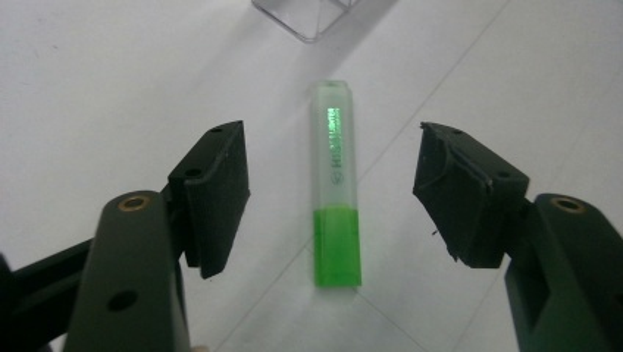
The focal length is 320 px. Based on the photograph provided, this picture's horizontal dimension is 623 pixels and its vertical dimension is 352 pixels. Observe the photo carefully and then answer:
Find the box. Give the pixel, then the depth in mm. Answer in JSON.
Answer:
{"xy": [312, 16], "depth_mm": 223}

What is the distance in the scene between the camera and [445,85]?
0.21m

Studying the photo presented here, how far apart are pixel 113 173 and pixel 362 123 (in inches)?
5.84

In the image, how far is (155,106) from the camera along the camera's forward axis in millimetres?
195

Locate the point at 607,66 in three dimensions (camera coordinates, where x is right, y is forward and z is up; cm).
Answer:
(21.0, 22.5, 7.8)

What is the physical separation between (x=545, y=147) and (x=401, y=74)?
0.337 feet

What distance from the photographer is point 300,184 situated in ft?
0.61

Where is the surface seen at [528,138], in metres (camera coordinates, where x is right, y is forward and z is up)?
(0.139, 0.203, 0.024)

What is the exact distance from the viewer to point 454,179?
9.2 cm

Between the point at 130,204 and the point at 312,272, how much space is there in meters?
0.11

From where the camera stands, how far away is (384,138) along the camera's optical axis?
7.74 inches

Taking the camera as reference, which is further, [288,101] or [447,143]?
[288,101]

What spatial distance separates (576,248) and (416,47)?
0.19 metres

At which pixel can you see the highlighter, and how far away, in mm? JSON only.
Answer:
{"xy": [335, 182], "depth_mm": 173}

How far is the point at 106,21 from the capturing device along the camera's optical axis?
213 mm

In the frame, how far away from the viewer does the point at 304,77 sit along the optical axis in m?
0.21

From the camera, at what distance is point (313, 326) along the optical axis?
0.16 meters

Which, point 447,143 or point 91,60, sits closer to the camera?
point 447,143

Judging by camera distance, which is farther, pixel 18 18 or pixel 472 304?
pixel 18 18
